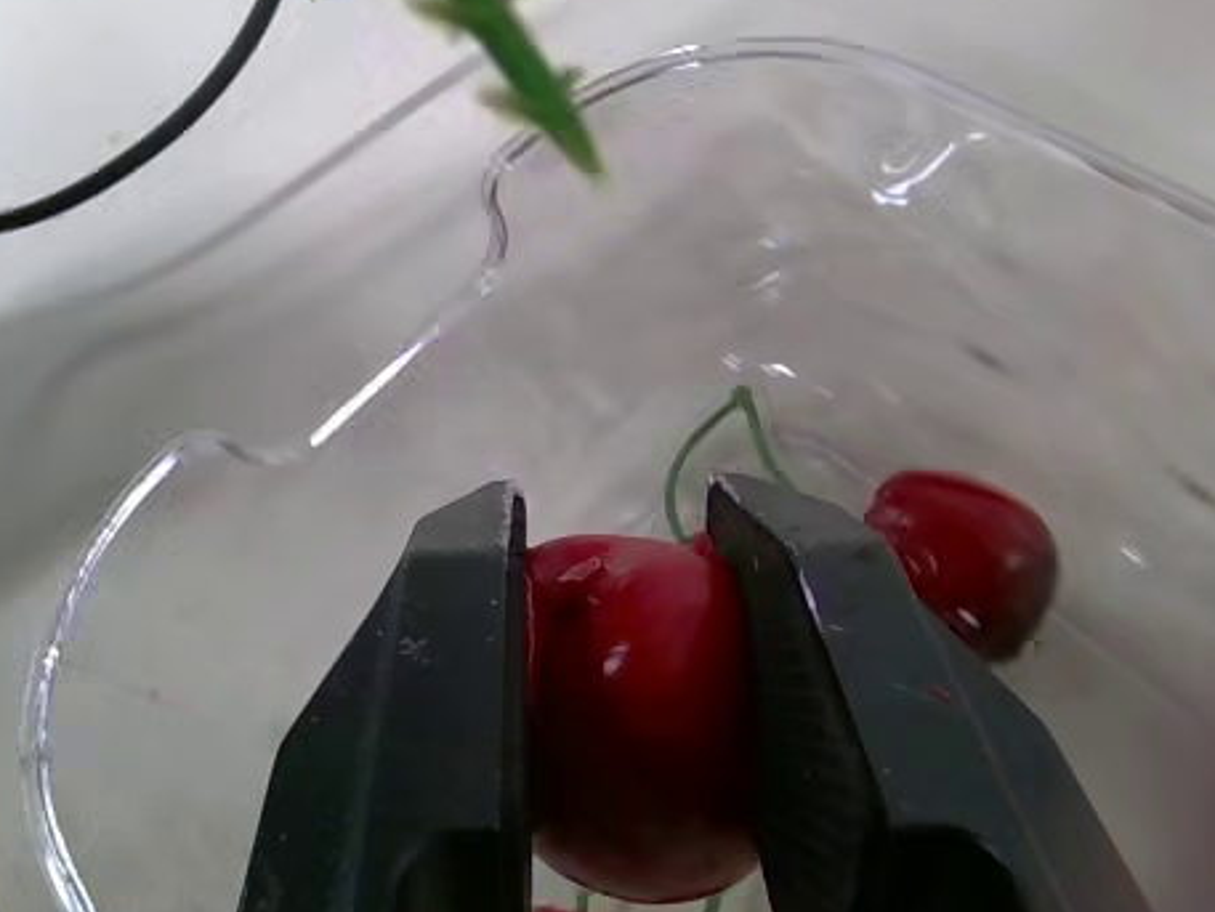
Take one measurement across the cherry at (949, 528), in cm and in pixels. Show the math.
Real size ≈ 2.9 cm
Opposite edges: (895, 474), (1040, 619)
Size in pixels = sqrt((1040 - 895)^2 + (619 - 474)^2) = 205 px
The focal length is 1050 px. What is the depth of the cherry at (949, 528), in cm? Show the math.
Distance = focal length * real size / size in pixels = 1050 * 2.9 / 205 = 14.9 cm
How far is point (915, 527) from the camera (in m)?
0.156
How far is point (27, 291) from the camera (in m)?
0.288
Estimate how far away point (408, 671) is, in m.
0.068
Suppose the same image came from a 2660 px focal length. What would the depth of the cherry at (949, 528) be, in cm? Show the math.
Distance = focal length * real size / size in pixels = 2660 * 2.9 / 205 = 37.6 cm
